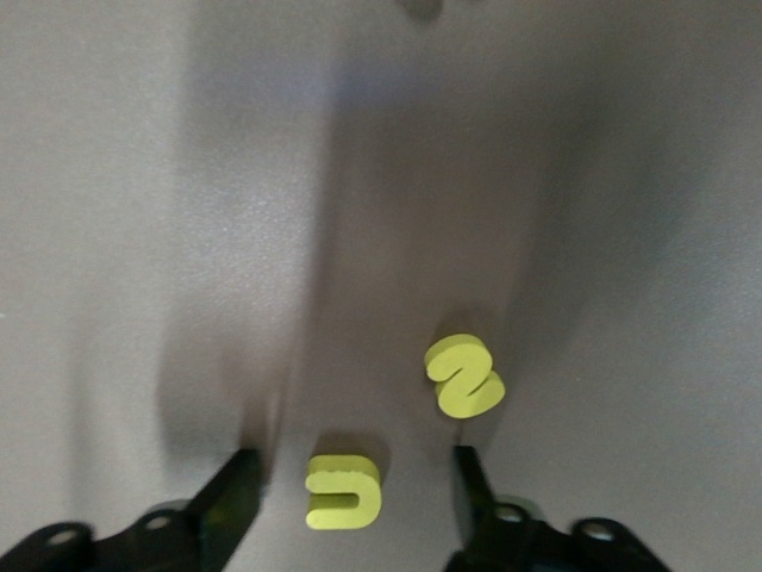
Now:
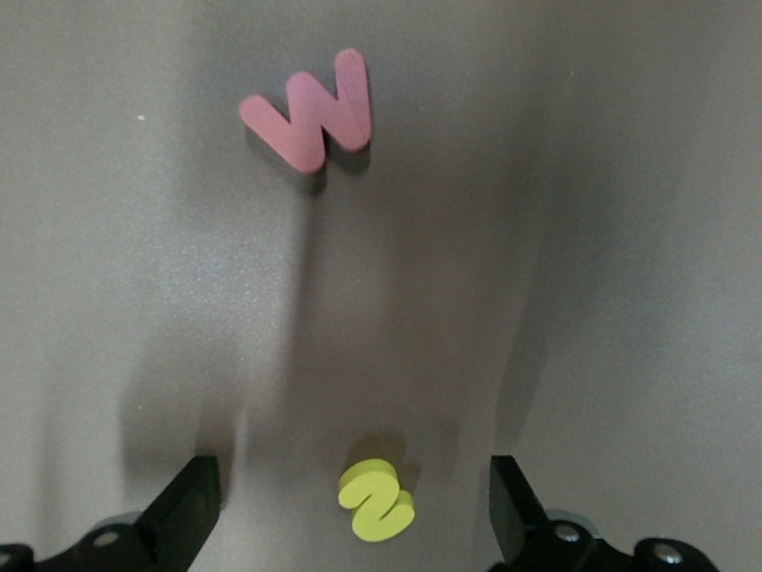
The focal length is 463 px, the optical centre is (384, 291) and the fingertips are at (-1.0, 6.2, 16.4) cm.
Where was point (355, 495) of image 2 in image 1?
[446, 367]
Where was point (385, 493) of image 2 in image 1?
[476, 368]
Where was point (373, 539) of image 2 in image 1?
[460, 415]
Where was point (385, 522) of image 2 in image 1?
[473, 398]
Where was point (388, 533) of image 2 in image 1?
[477, 409]
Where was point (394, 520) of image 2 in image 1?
[483, 396]
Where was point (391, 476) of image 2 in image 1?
[483, 349]
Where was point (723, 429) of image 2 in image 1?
out of view
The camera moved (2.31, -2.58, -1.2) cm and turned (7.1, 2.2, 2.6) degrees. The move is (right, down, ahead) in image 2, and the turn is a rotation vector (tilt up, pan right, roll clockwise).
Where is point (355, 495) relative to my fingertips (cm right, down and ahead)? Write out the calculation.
Match in image 1: (446, 367)
Lens distortion: small
With the camera's turn undone = (446, 367) rotated by (-7.1, -2.2, -2.6) degrees = (434, 424)
Shift in x = 434 − 355 = 79 px
Pixels from centre = 434 − 384 = 50 px
Depth = (focal length × move right − pixels from centre × move ahead) ÷ shift = (463 × 2.31 − 50 × (-1.2)) ÷ 79 = (1069.53 − (-60)) ÷ 79 = 1129.53 ÷ 79 = 14.3 cm
Right of the camera = (x − centre x) × depth ÷ focal length = (355 − 384) × 14.3 ÷ 463 = -0.9 cm
Down from the camera = (y − centre y) × depth ÷ focal length = (495 − 291) × 14.3 ÷ 463 = 6.3 cm
Offset = (right, down, depth) − fingertips = (-0.9, 6.3, 14.3) − (-1.0, 6.2, 16.4) = (0.1, 0.1, -2.1) cm
Between the fingers? yes
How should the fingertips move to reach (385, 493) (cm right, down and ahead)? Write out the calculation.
Match in image 1: (476, 368)
Lens distortion: small
With the camera's turn undone = (476, 368) rotated by (-7.1, -2.2, -2.6) degrees = (465, 424)
Shift in x = 465 − 385 = 80 px
Pixels from centre = 465 − 384 = 81 px
Depth = (focal length × move right − pixels from centre × move ahead) ÷ shift = (463 × 2.31 − 81 × (-1.2)) ÷ 80 = (1069.53 − (-97.2)) ÷ 80 = 1166.73 ÷ 80 = 14.6 cm
Right of the camera = (x − centre x) × depth ÷ focal length = (385 − 384) × 14.6 ÷ 463 = 0.0 cm
Down from the camera = (y − centre y) × depth ÷ focal length = (493 − 291) × 14.6 ÷ 463 = 6.4 cm
Offset = (right, down, depth) − fingertips = (0.0, 6.4, 14.6) − (-1.0, 6.2, 16.4) = (1.0, 0.2, -1.8) cm
Between the fingers? yes
